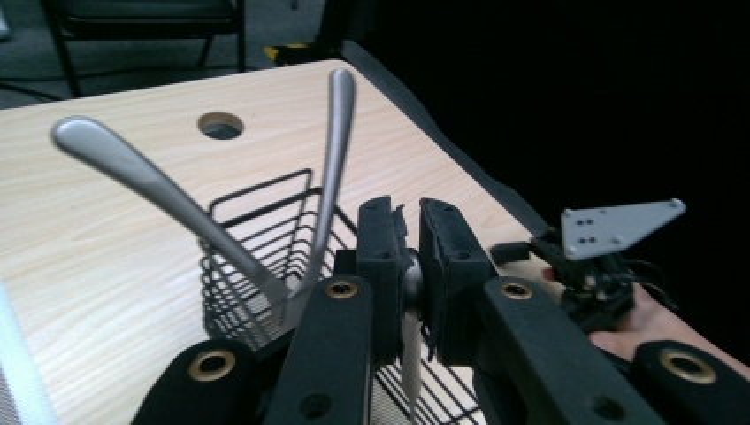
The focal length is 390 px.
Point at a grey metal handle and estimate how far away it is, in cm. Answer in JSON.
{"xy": [87, 140], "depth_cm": 15.2}
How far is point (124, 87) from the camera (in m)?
1.269
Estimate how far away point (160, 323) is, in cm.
28.5
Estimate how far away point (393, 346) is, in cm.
8.2
